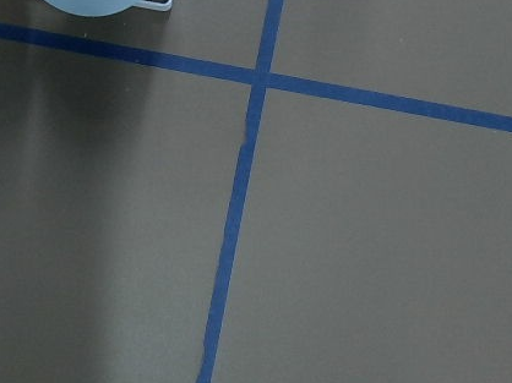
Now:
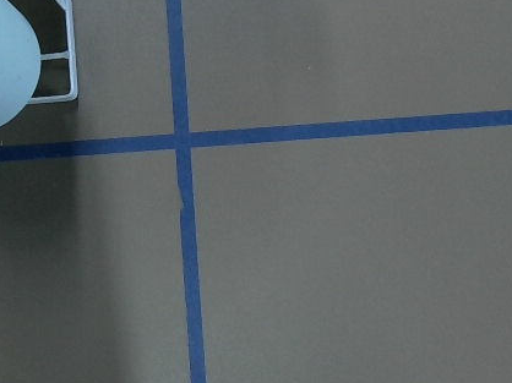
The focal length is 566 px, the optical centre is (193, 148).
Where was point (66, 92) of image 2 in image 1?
[164, 2]
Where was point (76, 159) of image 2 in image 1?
[154, 70]
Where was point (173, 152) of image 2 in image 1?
[249, 87]
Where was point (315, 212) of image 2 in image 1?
[368, 179]
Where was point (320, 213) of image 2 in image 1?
[372, 181]
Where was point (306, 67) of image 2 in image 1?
[398, 38]
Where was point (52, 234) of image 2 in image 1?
[113, 136]
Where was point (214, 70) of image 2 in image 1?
[310, 17]
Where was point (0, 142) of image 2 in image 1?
[84, 34]
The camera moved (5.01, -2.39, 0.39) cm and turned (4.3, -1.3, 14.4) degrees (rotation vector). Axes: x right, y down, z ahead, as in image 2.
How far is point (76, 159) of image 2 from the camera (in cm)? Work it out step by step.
Match in image 1: (154, 70)
Lens distortion: small
Without the rotation = (154, 70) rotated by (-4.3, 1.3, -14.4) degrees = (154, 123)
Shift in x = 154 - 76 = 78 px
Pixels from centre = 154 - 193 = -39 px
Depth = (focal length * move right - pixels from centre * move ahead) / shift = (566 * 5.01 - (-39) * 0.39) / 78 = (2835.66 - (-15.21)) / 78 = 2850.87 / 78 = 36.5 cm
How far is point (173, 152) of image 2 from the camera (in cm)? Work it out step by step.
Match in image 1: (249, 87)
Lens distortion: small
Without the rotation = (249, 87) rotated by (-4.3, 1.3, -14.4) degrees = (250, 116)
Shift in x = 250 - 173 = 77 px
Pixels from centre = 250 - 193 = 57 px
Depth = (focal length * move right - pixels from centre * move ahead) / shift = (566 * 5.01 - 57 * 0.39) / 77 = (2835.66 - 22.23) / 77 = 2813.43 / 77 = 36.5 cm
